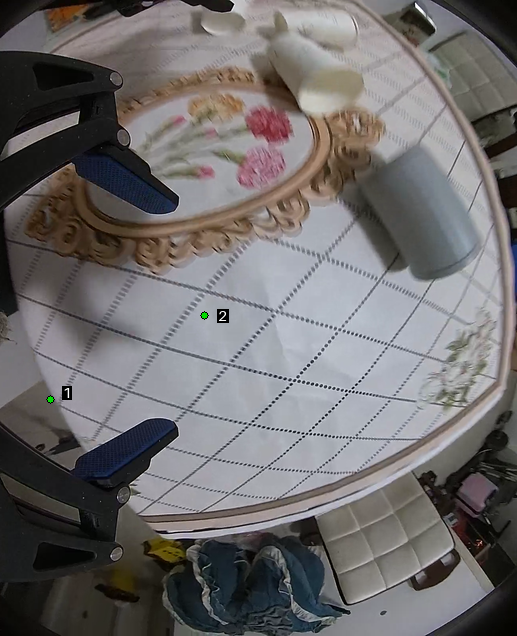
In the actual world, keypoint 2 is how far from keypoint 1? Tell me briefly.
Approximately 0.227 metres.
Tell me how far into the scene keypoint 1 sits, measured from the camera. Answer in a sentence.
The camera is 0.213 metres from keypoint 1.
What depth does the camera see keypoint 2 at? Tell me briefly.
0.208 metres.
